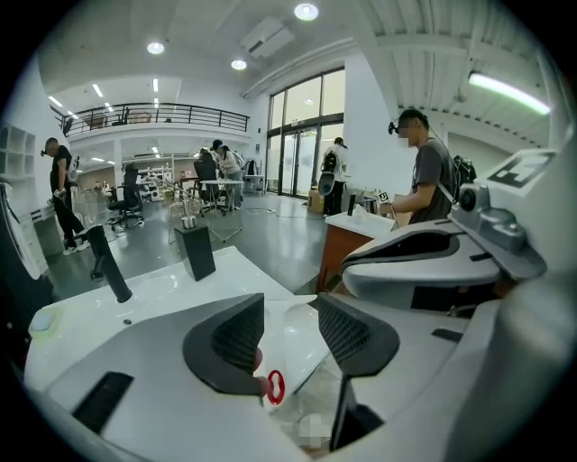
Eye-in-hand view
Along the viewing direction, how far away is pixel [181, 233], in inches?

9 inches

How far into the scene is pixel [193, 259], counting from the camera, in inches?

10 inches

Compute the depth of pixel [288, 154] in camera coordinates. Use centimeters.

424 centimeters

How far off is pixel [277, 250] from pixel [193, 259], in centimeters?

124 centimeters

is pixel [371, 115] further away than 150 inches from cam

nope

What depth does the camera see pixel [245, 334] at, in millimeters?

78 millimeters

